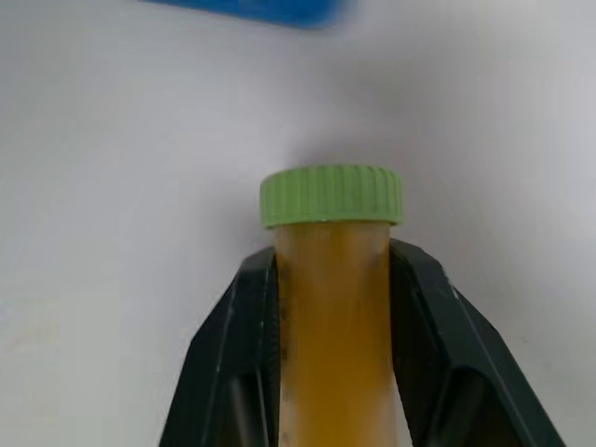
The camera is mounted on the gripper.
The true width of the green cap is 0.012 metres.
From the lens, the yellow-orange test tube is about 0.077 metres away.
End to end, the green cap spans about 0.033 metres.
